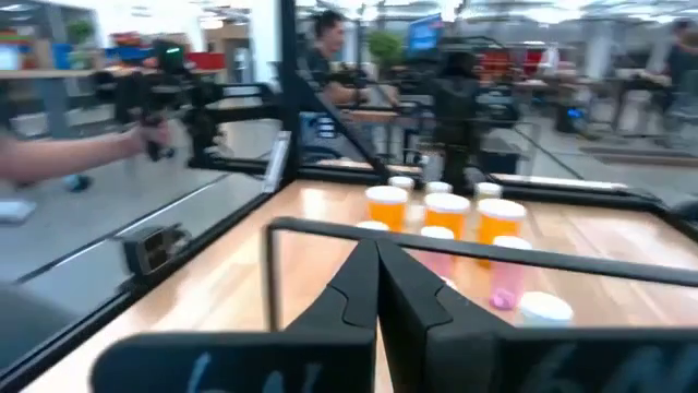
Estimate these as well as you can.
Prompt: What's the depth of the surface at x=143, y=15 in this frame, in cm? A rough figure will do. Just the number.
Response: 373

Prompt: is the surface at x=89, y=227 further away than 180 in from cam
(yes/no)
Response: no

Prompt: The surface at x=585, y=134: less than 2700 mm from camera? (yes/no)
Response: no

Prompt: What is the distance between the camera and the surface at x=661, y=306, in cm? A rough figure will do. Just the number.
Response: 39

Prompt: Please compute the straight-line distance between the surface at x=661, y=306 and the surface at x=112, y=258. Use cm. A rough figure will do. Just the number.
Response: 213

